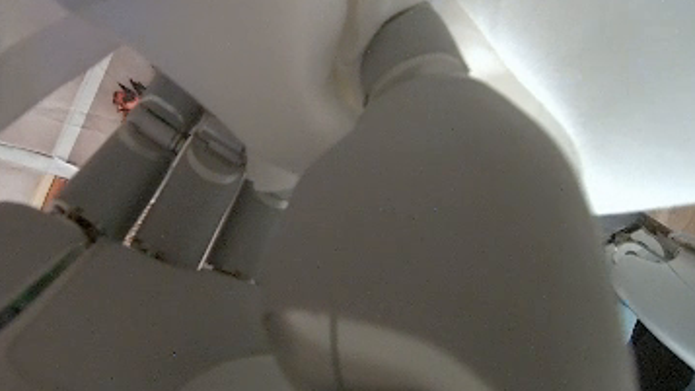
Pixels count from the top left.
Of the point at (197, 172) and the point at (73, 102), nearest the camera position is the point at (197, 172).
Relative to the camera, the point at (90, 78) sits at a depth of 46.1 cm.
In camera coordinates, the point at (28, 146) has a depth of 43.6 cm.
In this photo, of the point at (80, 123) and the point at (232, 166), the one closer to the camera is the point at (232, 166).
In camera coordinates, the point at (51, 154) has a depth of 45.5 cm.
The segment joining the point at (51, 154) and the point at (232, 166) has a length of 46.7 cm.
